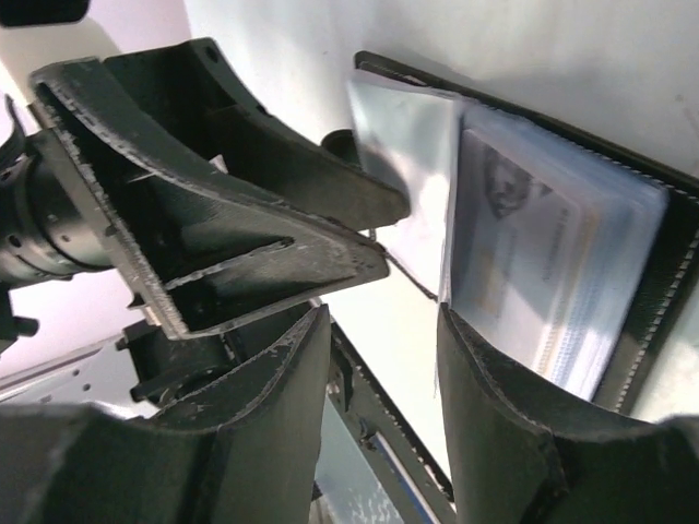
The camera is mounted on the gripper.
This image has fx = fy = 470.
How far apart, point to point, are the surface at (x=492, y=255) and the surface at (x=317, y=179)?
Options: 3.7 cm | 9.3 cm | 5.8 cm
9.3 cm

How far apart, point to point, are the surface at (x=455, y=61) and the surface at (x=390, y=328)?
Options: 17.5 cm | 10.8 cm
17.5 cm

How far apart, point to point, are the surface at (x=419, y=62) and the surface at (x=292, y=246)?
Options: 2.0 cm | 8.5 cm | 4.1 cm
8.5 cm

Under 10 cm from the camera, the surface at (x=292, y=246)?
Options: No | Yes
No

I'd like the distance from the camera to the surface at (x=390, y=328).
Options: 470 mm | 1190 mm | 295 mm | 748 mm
295 mm

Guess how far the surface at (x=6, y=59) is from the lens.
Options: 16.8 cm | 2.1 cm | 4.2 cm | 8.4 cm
16.8 cm

